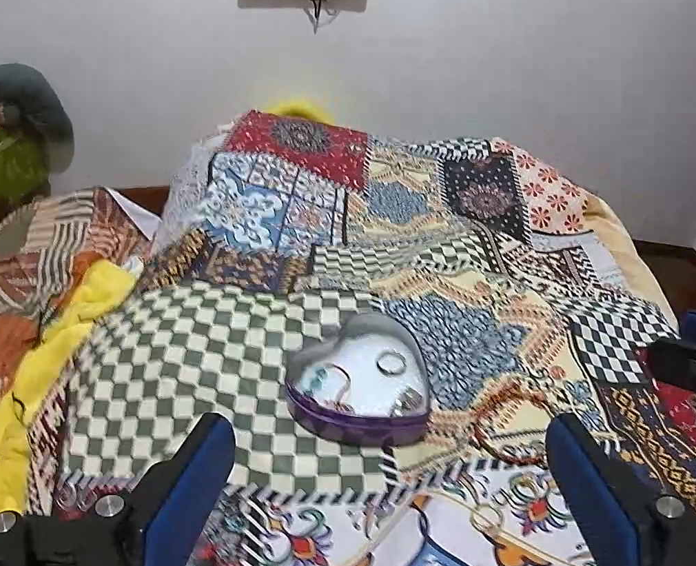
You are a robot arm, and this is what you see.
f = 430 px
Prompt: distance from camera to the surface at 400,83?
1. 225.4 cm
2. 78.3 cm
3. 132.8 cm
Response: 3.

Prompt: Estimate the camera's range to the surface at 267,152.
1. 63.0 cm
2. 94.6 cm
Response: 1.

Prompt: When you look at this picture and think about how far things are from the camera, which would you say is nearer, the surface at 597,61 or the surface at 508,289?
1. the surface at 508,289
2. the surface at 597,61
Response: 1.

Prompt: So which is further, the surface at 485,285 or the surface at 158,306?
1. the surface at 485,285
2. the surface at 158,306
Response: 1.

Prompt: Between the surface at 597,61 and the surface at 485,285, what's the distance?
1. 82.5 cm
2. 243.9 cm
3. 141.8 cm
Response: 3.

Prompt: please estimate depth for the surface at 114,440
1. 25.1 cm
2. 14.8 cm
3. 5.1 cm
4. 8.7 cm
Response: 1.

